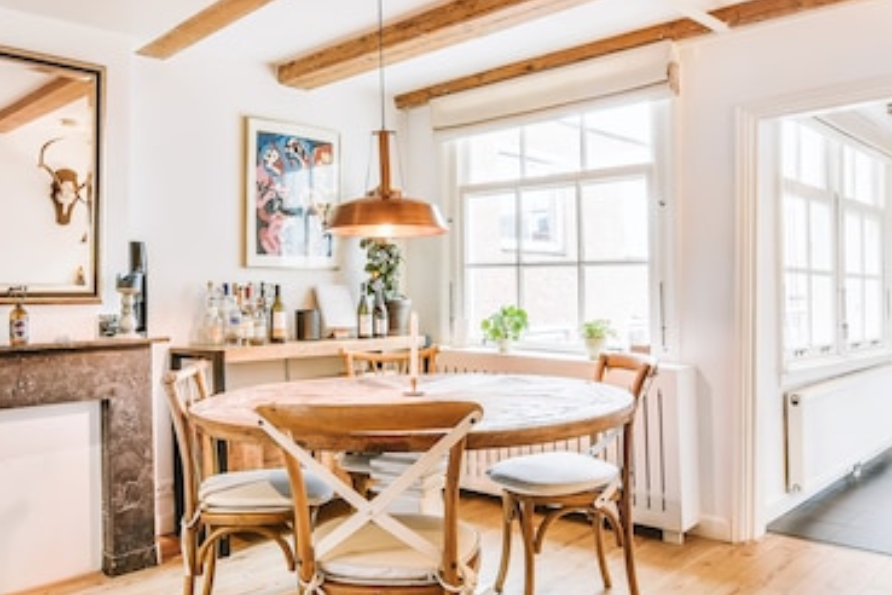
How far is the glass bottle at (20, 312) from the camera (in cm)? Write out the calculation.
Edge pixels: (18, 286), (18, 344)
Physical size: about 23.8 cm
Apparent size = 344 - 286 = 58 px
Focal length: about 710 px
Distance = focal length * physical size / apparent size = 710 * 23.8 / 58 = 291.3 cm
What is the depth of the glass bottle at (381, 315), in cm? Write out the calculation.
Edge pixels: (379, 288), (380, 336)
Physical size: about 29.1 cm
Apparent size = sqrt((380 - 379)^2 + (336 - 288)^2) = 48 px
Distance = focal length * physical size / apparent size = 710 * 29.1 / 48 = 430.4 cm
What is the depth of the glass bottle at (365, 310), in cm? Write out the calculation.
Edge pixels: (364, 284), (364, 338)
Physical size: about 31.8 cm
Apparent size = 338 - 284 = 54 px
Distance = focal length * physical size / apparent size = 710 * 31.8 / 54 = 418.1 cm
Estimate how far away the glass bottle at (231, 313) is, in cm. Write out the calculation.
Edge pixels: (230, 282), (231, 344)
Physical size: about 31.5 cm
Apparent size = sqrt((231 - 230)^2 + (344 - 282)^2) = 62 px
Distance = focal length * physical size / apparent size = 710 * 31.5 / 62 = 360.7 cm
